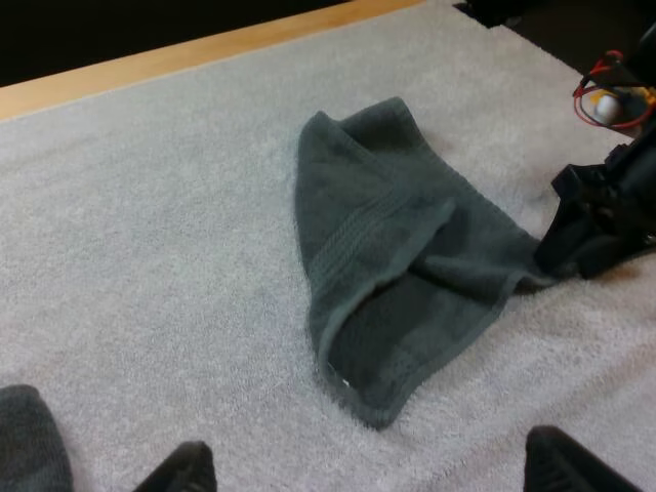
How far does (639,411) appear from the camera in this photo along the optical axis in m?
0.400

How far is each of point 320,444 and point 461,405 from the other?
0.091 m

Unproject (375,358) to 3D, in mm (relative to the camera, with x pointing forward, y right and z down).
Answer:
(384, 21, 62)

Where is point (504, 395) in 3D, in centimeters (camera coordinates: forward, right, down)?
(39.5, 10.3, 8.7)

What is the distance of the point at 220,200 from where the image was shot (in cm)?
46.6

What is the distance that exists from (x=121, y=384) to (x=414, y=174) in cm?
25.9

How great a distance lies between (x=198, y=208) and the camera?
45.9cm

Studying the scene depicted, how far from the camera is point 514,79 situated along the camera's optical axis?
1.986 ft

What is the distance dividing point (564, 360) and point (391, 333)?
0.392 ft

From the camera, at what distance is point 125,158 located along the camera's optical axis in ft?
1.577

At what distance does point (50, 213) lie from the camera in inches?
17.31

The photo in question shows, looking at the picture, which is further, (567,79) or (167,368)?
(567,79)

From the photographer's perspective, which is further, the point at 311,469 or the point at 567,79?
the point at 567,79

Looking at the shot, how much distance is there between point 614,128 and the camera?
0.567m

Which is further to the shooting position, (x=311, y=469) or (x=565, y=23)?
(x=565, y=23)

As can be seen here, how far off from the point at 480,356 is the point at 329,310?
104 millimetres

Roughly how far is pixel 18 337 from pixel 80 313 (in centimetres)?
3.7

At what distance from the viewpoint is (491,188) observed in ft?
1.669

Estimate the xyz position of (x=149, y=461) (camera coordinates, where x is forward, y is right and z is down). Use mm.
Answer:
(342, -104, 111)

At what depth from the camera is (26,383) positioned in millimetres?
359

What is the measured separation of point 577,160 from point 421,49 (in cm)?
18.8
